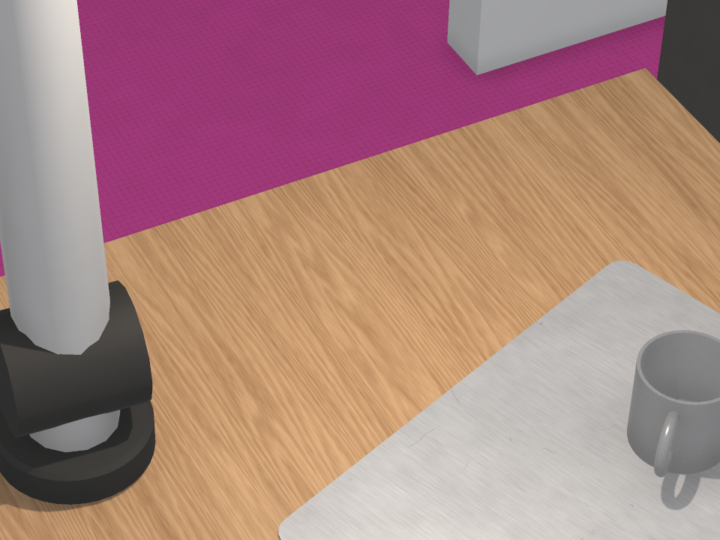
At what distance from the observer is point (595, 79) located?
3463 millimetres

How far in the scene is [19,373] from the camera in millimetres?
1744

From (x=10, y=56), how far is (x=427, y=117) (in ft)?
5.974

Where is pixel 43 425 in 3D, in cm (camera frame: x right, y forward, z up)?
(-24.0, 177.4, -11.8)

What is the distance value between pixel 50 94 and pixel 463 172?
0.594 meters

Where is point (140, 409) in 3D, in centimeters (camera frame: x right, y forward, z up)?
(-17.4, 185.4, -11.1)

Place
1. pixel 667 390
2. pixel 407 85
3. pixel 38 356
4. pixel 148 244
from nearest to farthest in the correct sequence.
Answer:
1. pixel 38 356
2. pixel 667 390
3. pixel 148 244
4. pixel 407 85

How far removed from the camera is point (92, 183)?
1.695 meters

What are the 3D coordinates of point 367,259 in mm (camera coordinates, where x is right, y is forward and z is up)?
(7, 2040, 9)

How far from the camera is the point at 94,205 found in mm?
1705

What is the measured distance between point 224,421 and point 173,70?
63.99 inches

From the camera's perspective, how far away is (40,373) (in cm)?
174.9

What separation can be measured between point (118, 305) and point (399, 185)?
414 mm

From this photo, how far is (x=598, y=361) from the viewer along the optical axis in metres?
1.951

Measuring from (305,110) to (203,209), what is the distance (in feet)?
0.852

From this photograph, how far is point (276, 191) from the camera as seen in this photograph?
2.105 metres

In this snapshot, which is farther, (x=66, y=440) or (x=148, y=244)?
(x=148, y=244)

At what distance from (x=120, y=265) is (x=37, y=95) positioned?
16.73 inches

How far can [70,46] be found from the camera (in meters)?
1.618

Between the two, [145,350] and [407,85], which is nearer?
[145,350]

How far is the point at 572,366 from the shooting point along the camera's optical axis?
194.6 cm

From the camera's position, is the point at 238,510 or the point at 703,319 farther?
the point at 703,319

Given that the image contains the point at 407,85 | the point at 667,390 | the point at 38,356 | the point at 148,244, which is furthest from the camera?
the point at 407,85
